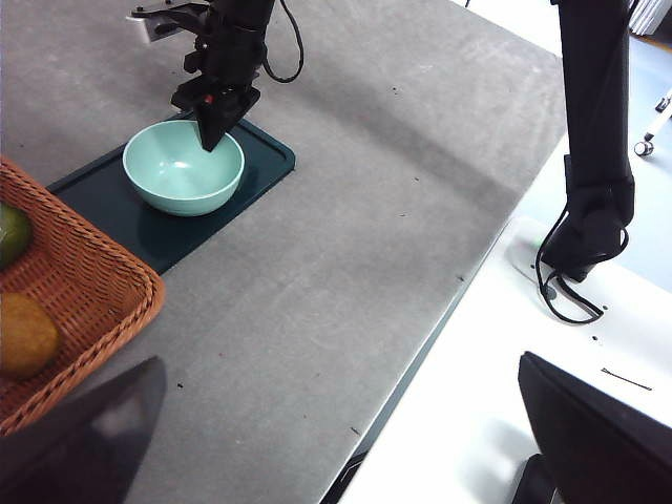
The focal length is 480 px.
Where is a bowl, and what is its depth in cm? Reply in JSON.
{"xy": [185, 181], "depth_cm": 55.9}
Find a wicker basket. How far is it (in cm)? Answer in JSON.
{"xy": [99, 293], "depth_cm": 44.2}
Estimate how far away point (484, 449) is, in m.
0.441
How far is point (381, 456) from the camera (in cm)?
42.0
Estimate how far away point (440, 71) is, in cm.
82.7
